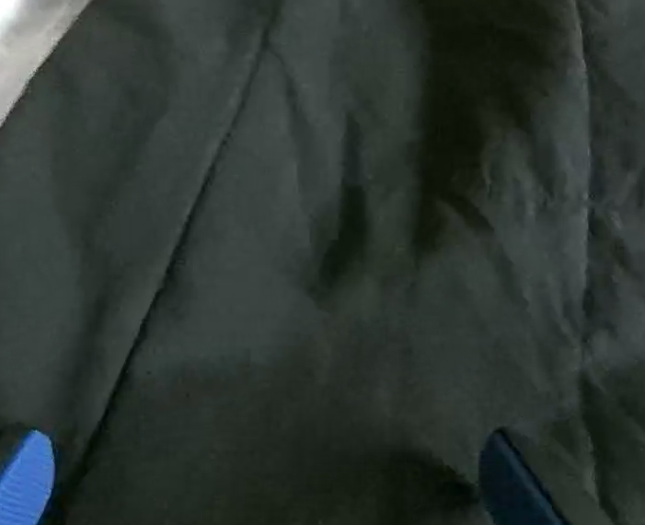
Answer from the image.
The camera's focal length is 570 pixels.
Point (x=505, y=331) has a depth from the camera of 137 millimeters.
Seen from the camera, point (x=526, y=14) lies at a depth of 181 millimeters.
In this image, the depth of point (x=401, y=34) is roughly 188 millimeters.
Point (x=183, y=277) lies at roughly 129 millimeters from the camera.
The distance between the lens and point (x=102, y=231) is 132 millimeters.
